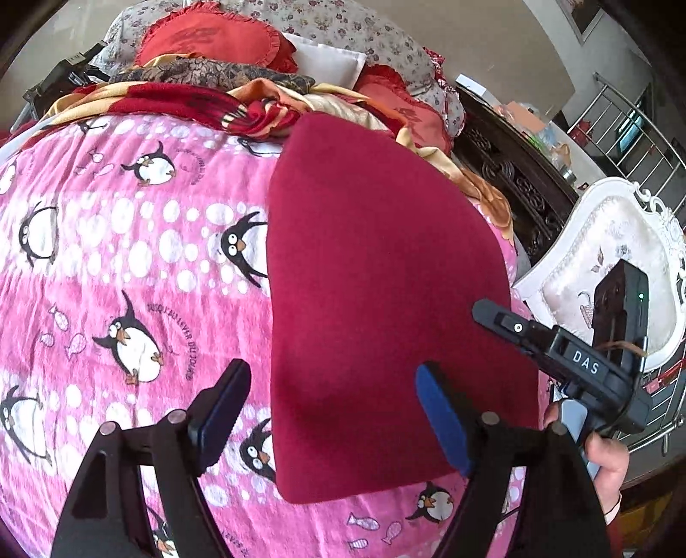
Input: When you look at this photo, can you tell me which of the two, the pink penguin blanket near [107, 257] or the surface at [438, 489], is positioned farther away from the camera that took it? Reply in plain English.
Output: I think the surface at [438, 489].
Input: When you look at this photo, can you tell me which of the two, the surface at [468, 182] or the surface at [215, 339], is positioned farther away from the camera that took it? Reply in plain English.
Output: I think the surface at [468, 182].
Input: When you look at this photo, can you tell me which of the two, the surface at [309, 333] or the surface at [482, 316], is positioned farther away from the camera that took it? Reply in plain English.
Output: I think the surface at [482, 316].
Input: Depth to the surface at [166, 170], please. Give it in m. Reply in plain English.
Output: Estimated at 0.158 m.
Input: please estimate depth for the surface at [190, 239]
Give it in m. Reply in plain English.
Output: The camera is 0.155 m from the surface at [190, 239].
